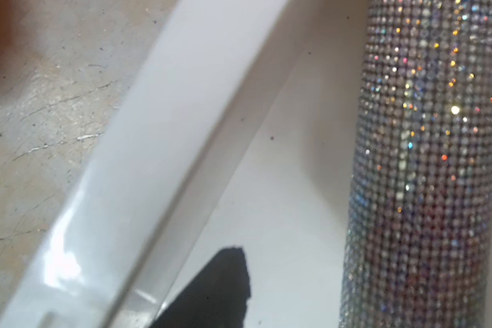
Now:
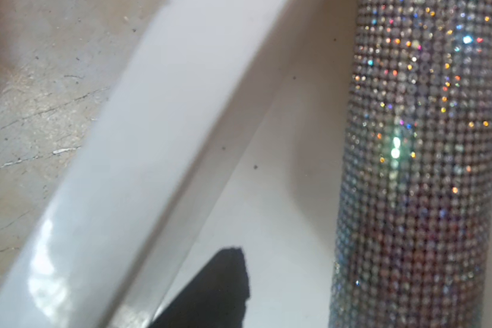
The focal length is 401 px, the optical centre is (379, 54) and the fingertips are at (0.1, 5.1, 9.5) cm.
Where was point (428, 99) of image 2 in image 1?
[437, 67]
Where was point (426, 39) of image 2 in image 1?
[435, 8]
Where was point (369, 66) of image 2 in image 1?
[382, 35]
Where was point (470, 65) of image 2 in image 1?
[476, 32]
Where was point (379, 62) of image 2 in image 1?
[392, 30]
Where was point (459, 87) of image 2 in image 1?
[466, 53]
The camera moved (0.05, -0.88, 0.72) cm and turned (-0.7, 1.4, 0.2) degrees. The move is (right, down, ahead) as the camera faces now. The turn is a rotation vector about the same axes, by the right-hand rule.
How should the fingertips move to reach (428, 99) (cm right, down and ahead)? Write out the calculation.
Match in image 1: (437, 67)
Lens distortion: small
With the camera's turn undone = (437, 67) rotated by (0.7, -1.4, -0.2) degrees = (427, 62)
Disparity in y = 62 - 99 = -37 px
Pixels from centre = 62 - 54 = 8 px
Depth = (focal length · move down - pixels from centre · move ahead) / disparity = (401 · (-0.88) - 8 · 0.72) / (-37) = (-352.88 - 5.76) / (-37) = -358.64 / (-37) = 9.7 cm
Right of the camera = (x - centre x) · depth / focal length = (428 - 379) · 9.7 / 401 = 1.2 cm
Down from the camera = (y - centre y) · depth / focal length = (99 - 54) · 9.7 / 401 = 1.1 cm
Offset = (right, down, depth) - fingertips = (1.2, 1.1, 9.7) - (0.1, 5.1, 9.5) = (1.1, -4.0, 0.2) cm
Would closing now pinch that exact spot? no
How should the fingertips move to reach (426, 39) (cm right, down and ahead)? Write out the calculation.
Match in image 1: (435, 8)
Lens distortion: small
With the camera's turn undone = (435, 8) rotated by (0.7, -1.4, -0.2) degrees = (425, 3)
Disparity in y = 3 - 39 = -36 px
Pixels from centre = 3 - 54 = -51 px
Depth = (focal length · move down - pixels from centre · move ahead) / disparity = (401 · (-0.88) - (-51) · 0.72) / (-36) = (-352.88 - (-36.72)) / (-36) = -316.16 / (-36) = 8.8 cm
Right of the camera = (x - centre x) · depth / focal length = (426 - 379) · 8.8 / 401 = 1.0 cm
Down from the camera = (y - centre y) · depth / focal length = (39 - 54) · 8.8 / 401 = -0.3 cm
Offset = (right, down, depth) - fingertips = (1.0, -0.3, 8.8) - (0.1, 5.1, 9.5) = (0.9, -5.4, -0.7) cm
Would closing now pinch that exact spot? no
